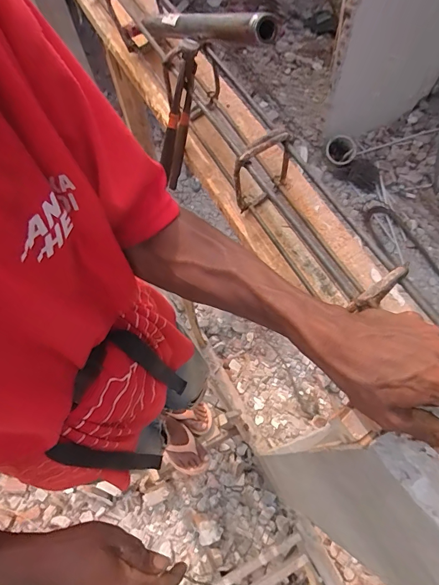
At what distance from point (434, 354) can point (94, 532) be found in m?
0.35

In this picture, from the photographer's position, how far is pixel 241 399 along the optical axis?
9.038 ft

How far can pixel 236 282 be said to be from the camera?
335 mm

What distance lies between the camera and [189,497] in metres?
2.42

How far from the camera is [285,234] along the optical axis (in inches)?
18.97

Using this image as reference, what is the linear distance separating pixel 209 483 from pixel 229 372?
0.76 metres

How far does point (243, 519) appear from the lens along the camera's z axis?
2.40 metres

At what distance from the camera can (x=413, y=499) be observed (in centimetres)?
38.8

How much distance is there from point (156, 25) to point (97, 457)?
1.891 ft

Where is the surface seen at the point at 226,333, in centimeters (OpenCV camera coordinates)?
(5.8, 31.4, 292.2)

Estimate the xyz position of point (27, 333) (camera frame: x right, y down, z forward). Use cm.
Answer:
(-14.1, 3.0, 27.9)

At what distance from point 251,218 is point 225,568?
8.072 feet

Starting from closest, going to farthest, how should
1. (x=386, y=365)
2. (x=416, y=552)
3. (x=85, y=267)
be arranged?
(x=386, y=365) < (x=85, y=267) < (x=416, y=552)

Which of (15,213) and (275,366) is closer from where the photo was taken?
(15,213)

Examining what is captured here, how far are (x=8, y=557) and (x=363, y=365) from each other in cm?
36.1

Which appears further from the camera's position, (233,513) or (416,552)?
(233,513)

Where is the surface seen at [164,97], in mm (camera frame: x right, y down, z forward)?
(-86, -304, 590)

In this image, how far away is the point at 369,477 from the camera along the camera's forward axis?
506 mm

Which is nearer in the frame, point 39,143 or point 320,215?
point 39,143

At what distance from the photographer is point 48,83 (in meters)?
0.24

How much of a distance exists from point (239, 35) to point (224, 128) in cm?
21.2

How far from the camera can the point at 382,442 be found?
409 millimetres

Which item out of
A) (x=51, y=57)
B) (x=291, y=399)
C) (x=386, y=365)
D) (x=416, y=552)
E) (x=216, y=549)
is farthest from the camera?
(x=291, y=399)
